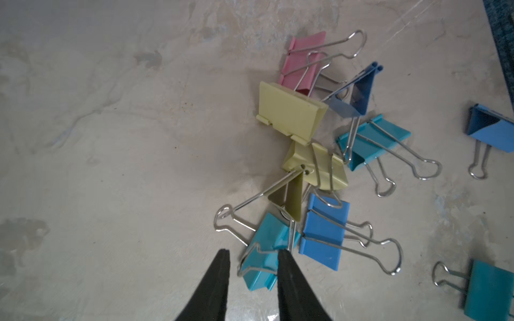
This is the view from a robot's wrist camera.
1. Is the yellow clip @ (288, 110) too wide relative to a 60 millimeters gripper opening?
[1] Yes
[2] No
2
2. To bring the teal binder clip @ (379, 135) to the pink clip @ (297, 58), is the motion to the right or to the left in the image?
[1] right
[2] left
2
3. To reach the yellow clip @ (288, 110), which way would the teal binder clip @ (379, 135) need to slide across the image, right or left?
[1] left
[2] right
1
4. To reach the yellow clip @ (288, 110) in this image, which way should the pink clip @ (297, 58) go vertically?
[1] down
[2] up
1
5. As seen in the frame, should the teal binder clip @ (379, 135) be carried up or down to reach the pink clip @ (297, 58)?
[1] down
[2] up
2
